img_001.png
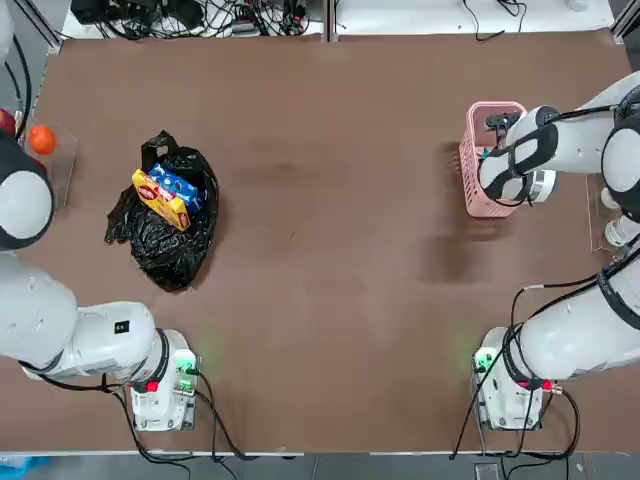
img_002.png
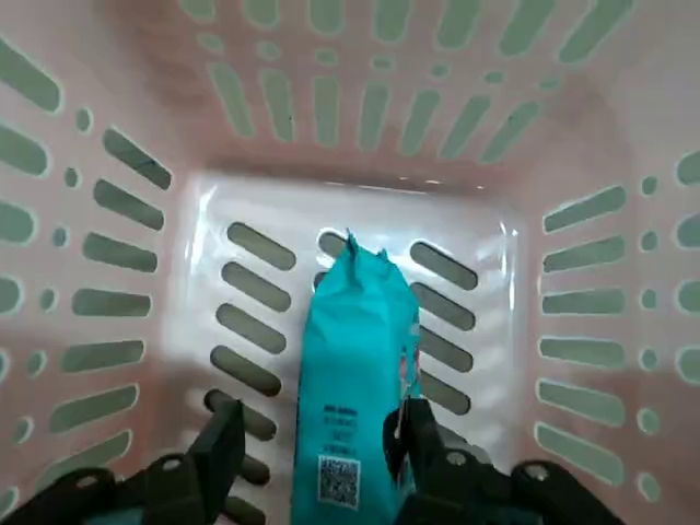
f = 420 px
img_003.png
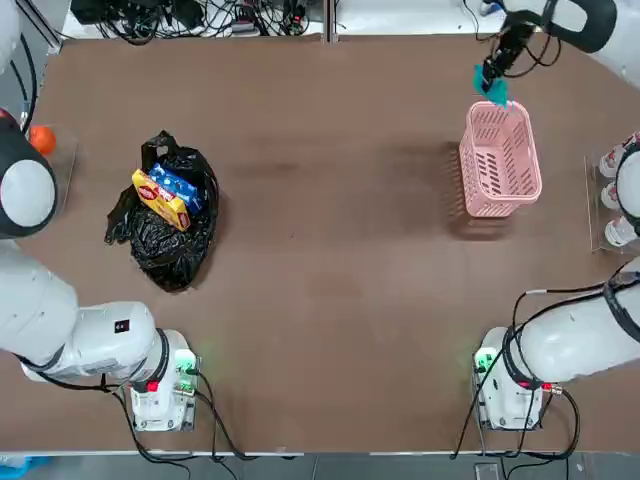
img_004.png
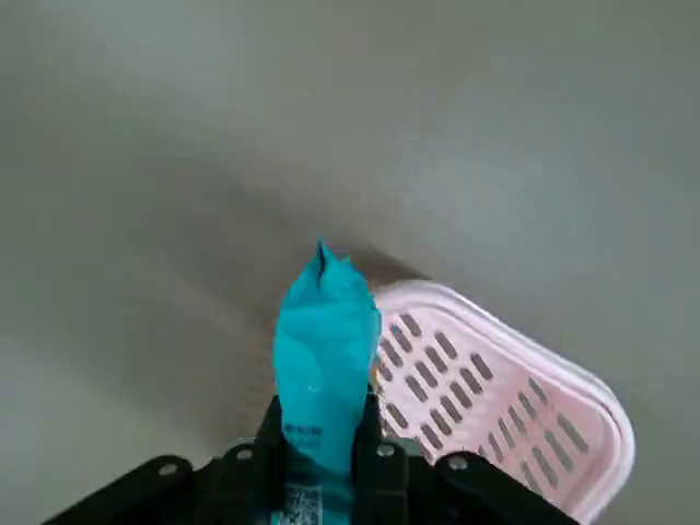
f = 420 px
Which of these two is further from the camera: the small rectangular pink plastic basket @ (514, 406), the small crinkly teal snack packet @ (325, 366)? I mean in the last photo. small rectangular pink plastic basket
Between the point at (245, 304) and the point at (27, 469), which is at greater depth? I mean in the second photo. point at (245, 304)
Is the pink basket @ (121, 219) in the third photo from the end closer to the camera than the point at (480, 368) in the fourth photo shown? yep
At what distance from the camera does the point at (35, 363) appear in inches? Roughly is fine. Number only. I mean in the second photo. 4
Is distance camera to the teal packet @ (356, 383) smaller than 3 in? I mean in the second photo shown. nope
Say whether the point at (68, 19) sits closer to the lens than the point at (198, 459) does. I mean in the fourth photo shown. yep
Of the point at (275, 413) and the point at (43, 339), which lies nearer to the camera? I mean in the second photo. point at (43, 339)
